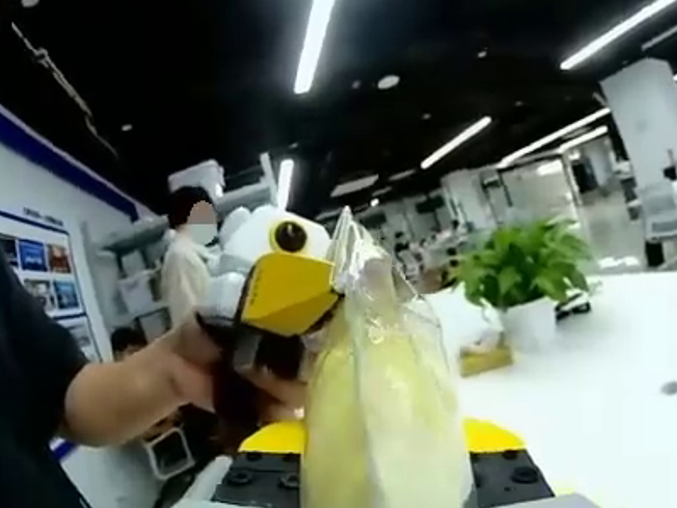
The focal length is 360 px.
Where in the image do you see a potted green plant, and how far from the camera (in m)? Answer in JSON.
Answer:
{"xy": [523, 279], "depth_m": 0.739}

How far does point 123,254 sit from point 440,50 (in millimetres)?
3463

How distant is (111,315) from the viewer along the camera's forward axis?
91.65 inches

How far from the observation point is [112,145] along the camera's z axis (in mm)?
2838

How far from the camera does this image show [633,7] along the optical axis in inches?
79.40

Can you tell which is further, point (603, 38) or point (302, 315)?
point (603, 38)

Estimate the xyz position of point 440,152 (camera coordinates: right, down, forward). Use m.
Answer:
(1.448, -1.489, 4.914)

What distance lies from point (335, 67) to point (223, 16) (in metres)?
1.26

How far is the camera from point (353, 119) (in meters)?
4.06

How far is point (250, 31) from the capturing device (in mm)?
2216

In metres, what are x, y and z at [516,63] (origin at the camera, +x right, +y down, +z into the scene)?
(1.971, -2.215, 3.332)

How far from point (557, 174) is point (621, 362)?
16.590 feet

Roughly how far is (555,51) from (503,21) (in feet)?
3.63

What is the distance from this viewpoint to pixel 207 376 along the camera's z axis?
0.707ft

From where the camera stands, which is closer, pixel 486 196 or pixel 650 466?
pixel 650 466

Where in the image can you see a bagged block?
(379, 471)

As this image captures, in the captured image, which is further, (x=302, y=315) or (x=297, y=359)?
(x=297, y=359)

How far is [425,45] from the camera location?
9.463 ft

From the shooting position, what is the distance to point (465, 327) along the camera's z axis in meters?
1.18
